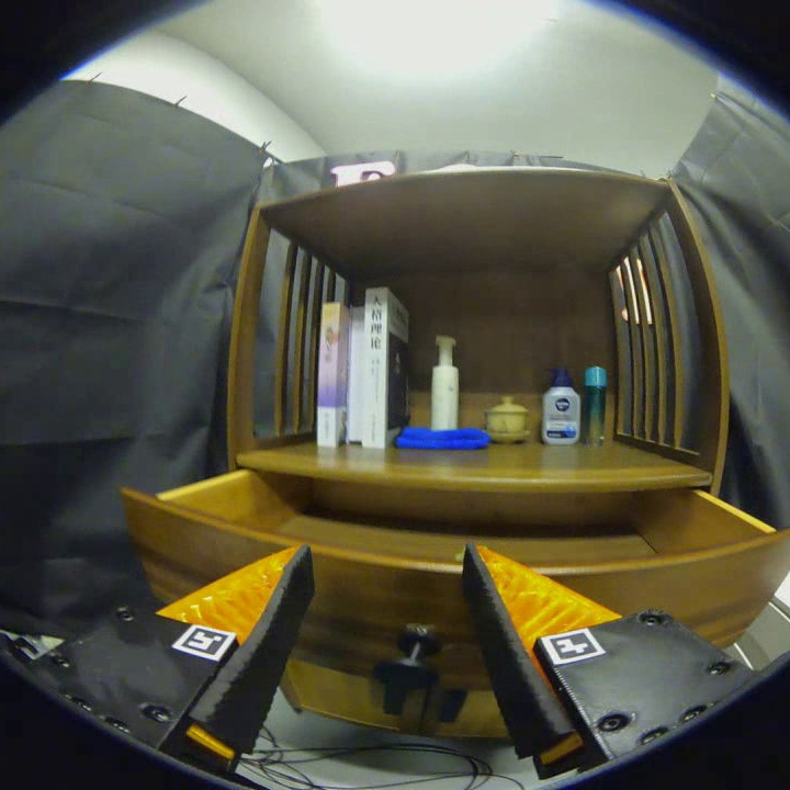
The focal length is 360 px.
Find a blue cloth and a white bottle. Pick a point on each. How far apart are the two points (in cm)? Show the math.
Blue cloth: at (442, 437), depth ≈ 52.7 cm
White bottle: at (561, 408), depth ≈ 54.6 cm
Offset in the image plane ≈ 20.5 cm
Depth offset = 54.6 - 52.7 = 1.9 cm
Distance = sqrt(offset in the image plane^2 + depth offset^2) = sqrt(20.5^2 + 1.9^2) = 20.6 cm
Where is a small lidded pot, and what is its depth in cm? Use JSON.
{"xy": [508, 421], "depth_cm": 56.8}
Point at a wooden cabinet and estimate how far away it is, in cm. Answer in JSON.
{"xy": [474, 219], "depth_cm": 45.4}
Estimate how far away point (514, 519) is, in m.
0.47
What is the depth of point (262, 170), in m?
1.23
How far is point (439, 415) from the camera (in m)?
0.58
